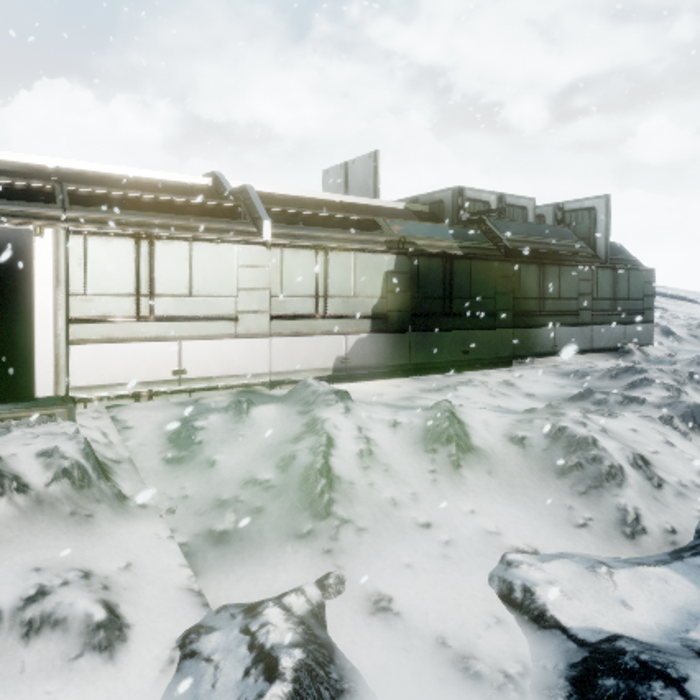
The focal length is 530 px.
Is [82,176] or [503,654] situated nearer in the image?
[503,654]

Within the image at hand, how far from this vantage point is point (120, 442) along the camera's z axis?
7284 mm

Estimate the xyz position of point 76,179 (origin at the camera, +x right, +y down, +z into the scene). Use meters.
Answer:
(-5.57, -3.47, 9.95)

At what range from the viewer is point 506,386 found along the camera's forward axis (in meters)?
12.0

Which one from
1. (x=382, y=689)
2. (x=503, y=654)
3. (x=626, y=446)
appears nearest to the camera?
(x=382, y=689)

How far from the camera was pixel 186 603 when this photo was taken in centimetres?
458

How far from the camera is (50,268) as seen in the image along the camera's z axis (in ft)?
25.7

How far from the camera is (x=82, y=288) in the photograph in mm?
8037

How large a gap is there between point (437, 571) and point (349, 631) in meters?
1.19

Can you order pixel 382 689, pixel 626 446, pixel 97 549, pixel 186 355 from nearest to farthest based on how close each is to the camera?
1. pixel 382 689
2. pixel 97 549
3. pixel 626 446
4. pixel 186 355

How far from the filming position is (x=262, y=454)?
22.1ft

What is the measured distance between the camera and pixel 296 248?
33.8ft

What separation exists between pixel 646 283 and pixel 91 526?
1831cm

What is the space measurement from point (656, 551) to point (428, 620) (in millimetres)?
3018

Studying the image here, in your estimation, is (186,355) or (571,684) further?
(186,355)

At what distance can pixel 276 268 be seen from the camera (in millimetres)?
10081

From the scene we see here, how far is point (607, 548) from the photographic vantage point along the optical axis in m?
6.14

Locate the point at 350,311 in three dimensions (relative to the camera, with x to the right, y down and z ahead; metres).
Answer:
(-0.03, -0.86, 11.22)

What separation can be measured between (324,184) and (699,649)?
19416 millimetres

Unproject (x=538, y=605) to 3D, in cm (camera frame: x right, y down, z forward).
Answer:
(159, 217, 491)

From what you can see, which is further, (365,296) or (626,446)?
(365,296)

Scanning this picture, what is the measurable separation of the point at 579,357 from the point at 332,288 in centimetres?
961

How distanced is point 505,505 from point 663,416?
4828mm
